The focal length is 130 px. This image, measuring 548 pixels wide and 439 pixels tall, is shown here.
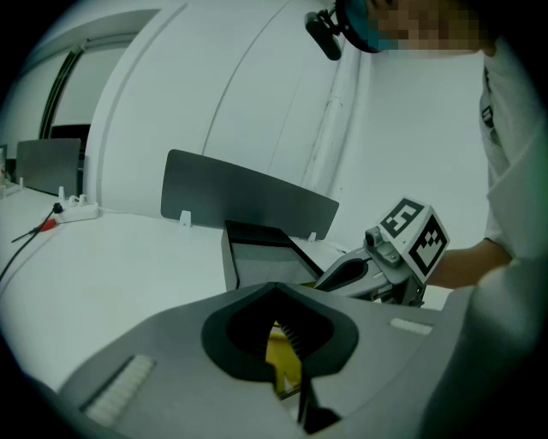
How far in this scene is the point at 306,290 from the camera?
0.092m

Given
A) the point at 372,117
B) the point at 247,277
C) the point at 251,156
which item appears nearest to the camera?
the point at 247,277

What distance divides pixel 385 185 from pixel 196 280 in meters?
1.036

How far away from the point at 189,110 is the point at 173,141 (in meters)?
0.145

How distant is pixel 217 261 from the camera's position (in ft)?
1.030

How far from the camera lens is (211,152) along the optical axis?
472 mm

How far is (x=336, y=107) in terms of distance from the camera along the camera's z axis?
528mm

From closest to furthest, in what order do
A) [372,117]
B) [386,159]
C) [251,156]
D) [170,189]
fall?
[170,189], [251,156], [386,159], [372,117]

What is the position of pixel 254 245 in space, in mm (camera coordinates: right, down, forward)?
(-53, 71, 334)

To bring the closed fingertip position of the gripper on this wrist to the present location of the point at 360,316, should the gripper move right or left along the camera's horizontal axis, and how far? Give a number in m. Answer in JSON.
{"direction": "right", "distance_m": 0.031}

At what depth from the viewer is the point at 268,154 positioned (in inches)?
22.52

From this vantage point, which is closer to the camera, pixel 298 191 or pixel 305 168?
pixel 298 191

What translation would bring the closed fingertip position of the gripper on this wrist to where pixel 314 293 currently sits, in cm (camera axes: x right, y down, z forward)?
(2.1, 0.0, -2.7)

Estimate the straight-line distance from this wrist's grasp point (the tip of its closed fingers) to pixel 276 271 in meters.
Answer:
0.163

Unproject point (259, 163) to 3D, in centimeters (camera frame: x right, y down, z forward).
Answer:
(-7.3, -25.7, 57.0)

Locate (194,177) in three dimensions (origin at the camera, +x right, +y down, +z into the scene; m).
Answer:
(-0.265, -0.135, 0.379)

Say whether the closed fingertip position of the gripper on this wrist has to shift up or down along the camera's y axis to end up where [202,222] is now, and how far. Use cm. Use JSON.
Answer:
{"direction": "up", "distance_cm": 3.9}

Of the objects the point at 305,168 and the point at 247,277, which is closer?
the point at 247,277

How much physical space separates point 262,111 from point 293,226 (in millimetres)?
559

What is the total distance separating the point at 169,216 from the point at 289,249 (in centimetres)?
43.1

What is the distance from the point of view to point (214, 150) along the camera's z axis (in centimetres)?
47.5

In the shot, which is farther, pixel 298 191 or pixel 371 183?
pixel 371 183

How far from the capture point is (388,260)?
0.122 metres

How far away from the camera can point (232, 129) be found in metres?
0.470

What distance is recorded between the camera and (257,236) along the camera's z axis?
1.187ft

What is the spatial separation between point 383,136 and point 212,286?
1.236 meters

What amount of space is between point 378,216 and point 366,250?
727 millimetres
